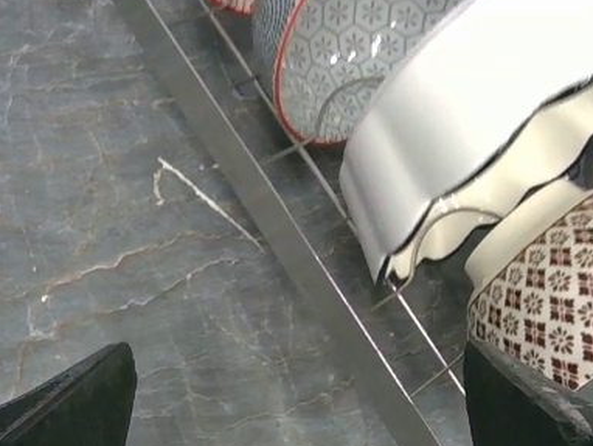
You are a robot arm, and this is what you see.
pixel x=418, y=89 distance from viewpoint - 7.0 inches
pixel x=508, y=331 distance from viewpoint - 8.0 inches
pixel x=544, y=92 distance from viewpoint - 6.2 inches
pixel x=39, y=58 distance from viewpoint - 12.0 inches
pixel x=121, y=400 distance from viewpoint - 5.4 inches
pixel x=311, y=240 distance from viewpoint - 12.1 inches
